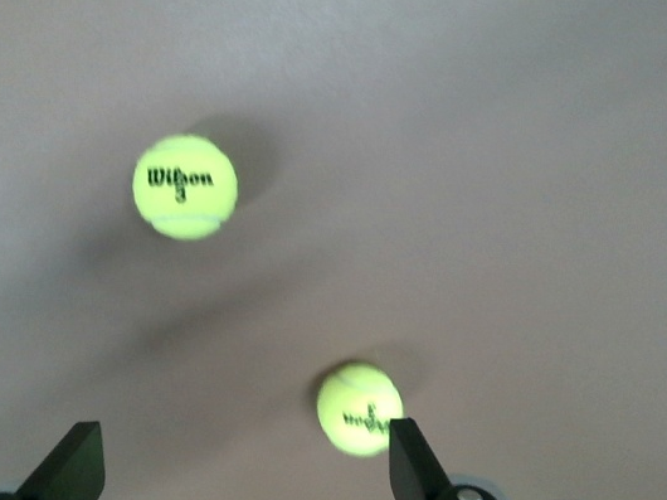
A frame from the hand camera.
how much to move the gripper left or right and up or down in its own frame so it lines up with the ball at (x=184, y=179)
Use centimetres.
Left 4.6 cm; up 8.8 cm.
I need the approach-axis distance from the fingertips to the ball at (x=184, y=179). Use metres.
0.152 m.
